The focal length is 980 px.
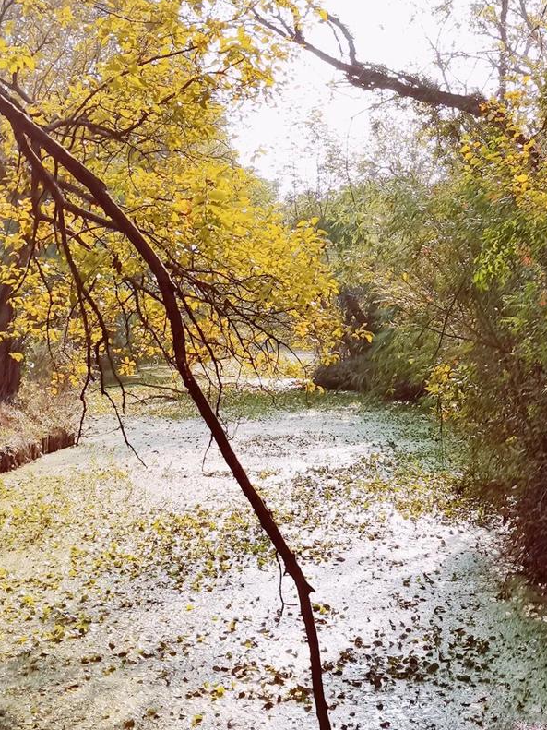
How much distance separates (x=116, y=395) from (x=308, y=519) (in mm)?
9423

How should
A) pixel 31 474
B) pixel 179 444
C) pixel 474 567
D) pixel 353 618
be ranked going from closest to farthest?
pixel 353 618 → pixel 474 567 → pixel 31 474 → pixel 179 444

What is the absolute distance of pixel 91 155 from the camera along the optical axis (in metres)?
5.10

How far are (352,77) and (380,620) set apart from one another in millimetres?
5602

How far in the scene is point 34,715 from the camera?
5.10 meters

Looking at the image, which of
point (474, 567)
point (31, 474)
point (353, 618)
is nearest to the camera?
point (353, 618)

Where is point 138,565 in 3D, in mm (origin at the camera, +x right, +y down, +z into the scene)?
(-1039, 1540, 7894)

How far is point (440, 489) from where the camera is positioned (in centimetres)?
1060

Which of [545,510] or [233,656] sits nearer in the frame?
[233,656]

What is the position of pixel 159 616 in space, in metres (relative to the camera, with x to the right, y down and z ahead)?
(-0.74, 1.63, 6.66)

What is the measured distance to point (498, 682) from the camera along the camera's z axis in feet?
18.2

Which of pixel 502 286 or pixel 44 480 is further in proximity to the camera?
pixel 44 480

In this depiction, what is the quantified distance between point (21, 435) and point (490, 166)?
742 cm

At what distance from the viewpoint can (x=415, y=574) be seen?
7.68 metres

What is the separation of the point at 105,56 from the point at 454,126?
4677 millimetres

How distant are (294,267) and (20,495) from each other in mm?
3618

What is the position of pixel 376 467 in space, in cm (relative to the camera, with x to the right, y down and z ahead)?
(126, 122, 1200)

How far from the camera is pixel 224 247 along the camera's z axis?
28.3 feet

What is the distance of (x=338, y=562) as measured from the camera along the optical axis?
26.1 ft

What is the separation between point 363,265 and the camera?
14843mm

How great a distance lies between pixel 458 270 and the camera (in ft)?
27.0

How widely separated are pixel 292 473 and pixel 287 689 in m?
6.27

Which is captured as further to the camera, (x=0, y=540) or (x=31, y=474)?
(x=31, y=474)
